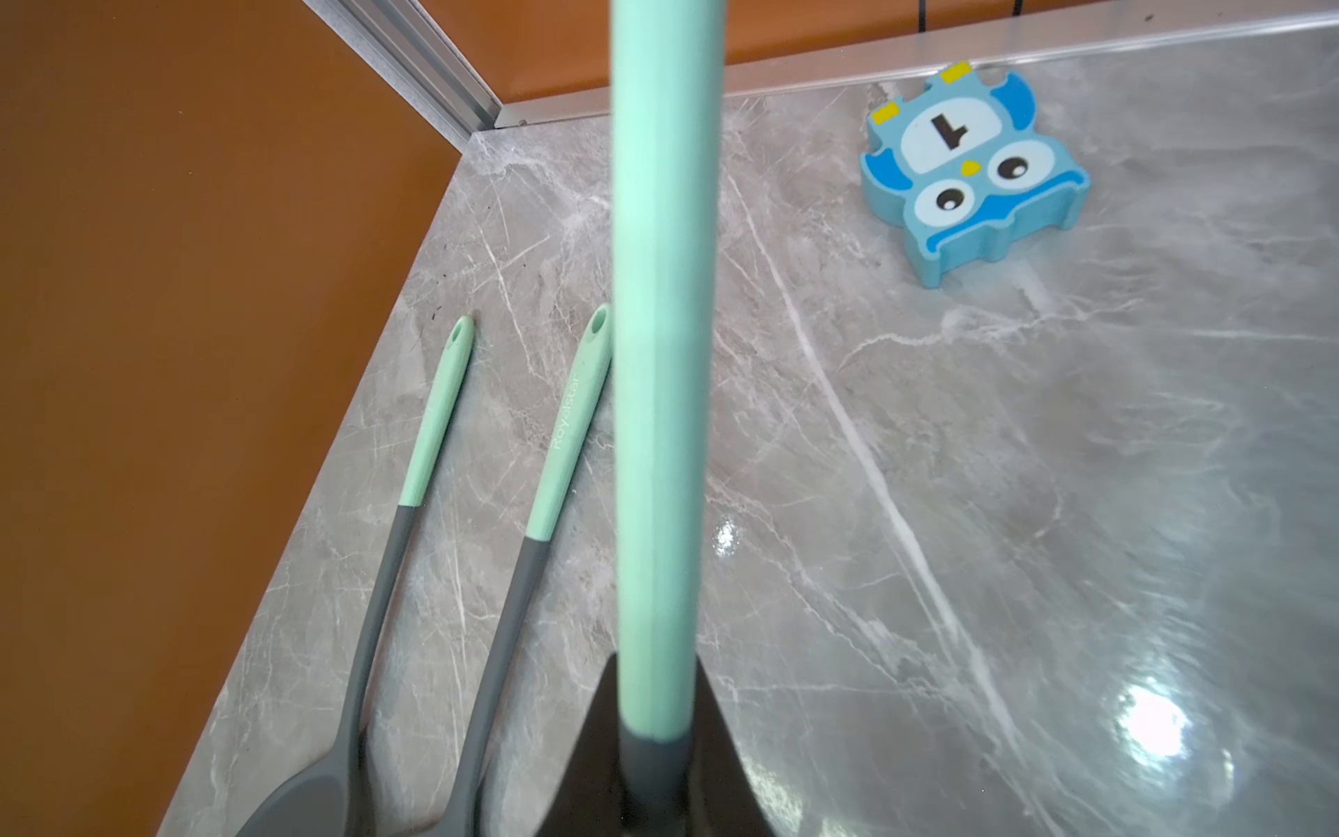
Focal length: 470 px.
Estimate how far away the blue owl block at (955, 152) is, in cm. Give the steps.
Actual span: about 6.4 cm
Endpoints: (921, 94), (1010, 244)
Span in the image = sqrt((1010 - 921)^2 + (244 - 94)^2) = 174 px
Depth = focal length * actual span / span in the image = 470 * 6.4 / 174 = 17.3 cm
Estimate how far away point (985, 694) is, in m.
0.132
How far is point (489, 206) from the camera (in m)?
0.324
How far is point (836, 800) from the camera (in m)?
0.141
